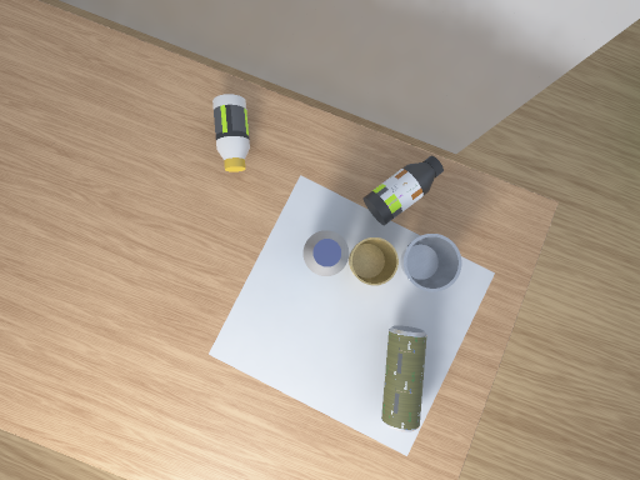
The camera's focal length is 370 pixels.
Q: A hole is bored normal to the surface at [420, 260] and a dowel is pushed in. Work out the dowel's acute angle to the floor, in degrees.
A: 90
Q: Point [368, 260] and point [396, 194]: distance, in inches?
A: 4.3
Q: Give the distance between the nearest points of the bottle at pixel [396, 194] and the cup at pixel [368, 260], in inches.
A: 1.0
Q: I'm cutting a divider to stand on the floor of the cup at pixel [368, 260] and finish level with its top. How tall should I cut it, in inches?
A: 2.7
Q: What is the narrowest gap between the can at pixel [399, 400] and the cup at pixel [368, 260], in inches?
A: 2.7
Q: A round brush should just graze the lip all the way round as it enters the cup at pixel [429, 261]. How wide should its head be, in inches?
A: 2.8
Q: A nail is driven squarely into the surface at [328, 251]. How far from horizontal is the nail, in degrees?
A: 90
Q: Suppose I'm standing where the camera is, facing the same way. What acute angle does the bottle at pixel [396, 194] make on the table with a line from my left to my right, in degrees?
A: 37
